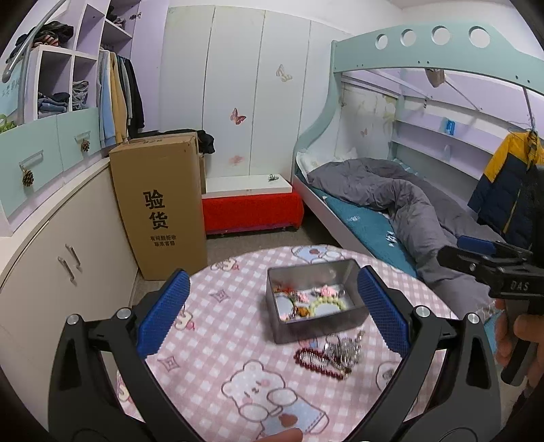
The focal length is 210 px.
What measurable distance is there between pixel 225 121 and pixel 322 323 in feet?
5.07

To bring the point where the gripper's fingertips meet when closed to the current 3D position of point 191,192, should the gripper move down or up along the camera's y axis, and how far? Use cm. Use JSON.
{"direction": "up", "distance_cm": 11.6}

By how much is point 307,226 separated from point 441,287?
1.31 metres

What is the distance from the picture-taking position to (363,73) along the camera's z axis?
4.853 feet

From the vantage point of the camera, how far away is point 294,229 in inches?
69.00

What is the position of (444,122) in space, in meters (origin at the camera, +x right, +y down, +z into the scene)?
(1.469, -0.747, 1.239)

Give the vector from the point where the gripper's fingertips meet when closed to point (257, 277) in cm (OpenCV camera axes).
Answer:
(-2.8, 8.4, 22.3)

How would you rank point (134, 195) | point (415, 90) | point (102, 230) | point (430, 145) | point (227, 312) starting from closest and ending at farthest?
point (227, 312) → point (102, 230) → point (134, 195) → point (415, 90) → point (430, 145)

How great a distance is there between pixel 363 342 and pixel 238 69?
1.68 m

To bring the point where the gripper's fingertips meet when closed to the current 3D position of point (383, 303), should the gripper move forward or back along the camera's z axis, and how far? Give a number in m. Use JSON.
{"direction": "back", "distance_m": 0.051}

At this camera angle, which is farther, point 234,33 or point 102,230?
point 234,33

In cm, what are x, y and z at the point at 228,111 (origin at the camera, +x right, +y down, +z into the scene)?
(-33.7, -74.4, 144.3)

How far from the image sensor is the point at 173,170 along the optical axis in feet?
2.85

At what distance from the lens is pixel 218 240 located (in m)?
1.53

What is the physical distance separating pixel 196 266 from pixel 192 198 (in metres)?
0.45

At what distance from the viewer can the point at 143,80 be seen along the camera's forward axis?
1.05m

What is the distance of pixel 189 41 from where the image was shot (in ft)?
3.51

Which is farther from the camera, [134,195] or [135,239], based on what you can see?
[135,239]

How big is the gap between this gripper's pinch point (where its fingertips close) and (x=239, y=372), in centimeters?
18.8

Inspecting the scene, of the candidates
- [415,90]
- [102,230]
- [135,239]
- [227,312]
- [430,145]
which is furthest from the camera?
[430,145]

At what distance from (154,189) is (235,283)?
76.9 centimetres

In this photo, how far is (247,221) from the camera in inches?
59.73

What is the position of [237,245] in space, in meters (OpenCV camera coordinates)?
(-0.264, 0.259, 1.509)

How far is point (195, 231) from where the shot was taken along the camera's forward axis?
3.488ft

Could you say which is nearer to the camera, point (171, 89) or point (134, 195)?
point (134, 195)

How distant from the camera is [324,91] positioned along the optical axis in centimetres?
154.3

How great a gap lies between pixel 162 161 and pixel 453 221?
1.59 metres
